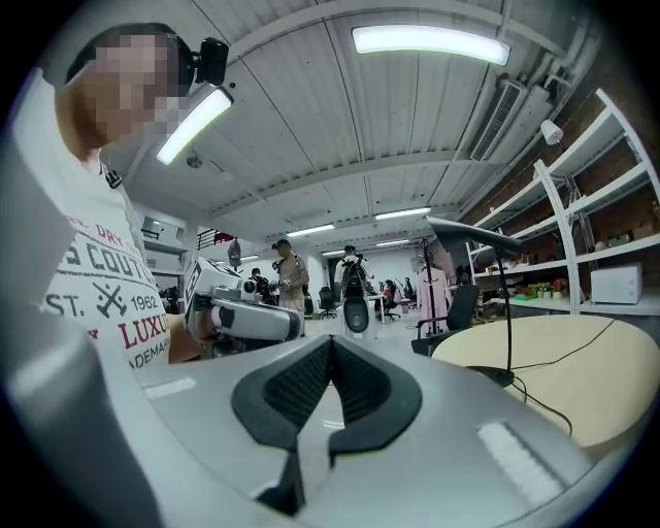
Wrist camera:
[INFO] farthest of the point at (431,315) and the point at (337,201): point at (337,201)
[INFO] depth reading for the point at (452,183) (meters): 2.55
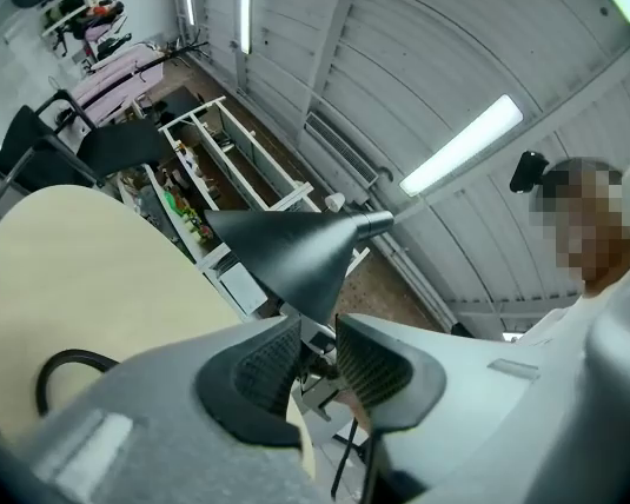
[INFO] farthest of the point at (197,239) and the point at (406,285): point at (406,285)
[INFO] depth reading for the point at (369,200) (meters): 2.33
